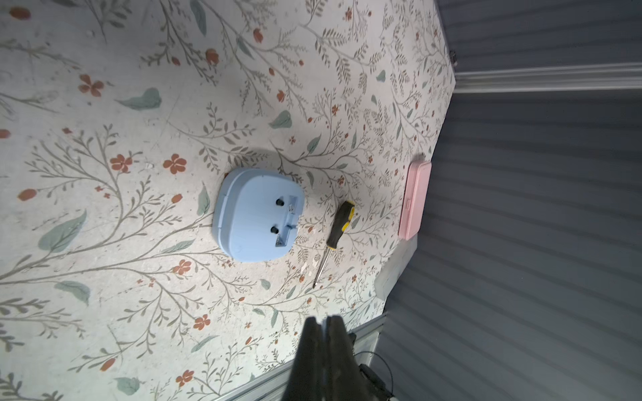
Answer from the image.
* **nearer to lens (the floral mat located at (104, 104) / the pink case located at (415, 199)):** The floral mat
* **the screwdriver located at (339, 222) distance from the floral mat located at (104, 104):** 0.302m
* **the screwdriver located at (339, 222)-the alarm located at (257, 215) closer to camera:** The alarm
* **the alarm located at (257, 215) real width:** 0.091m
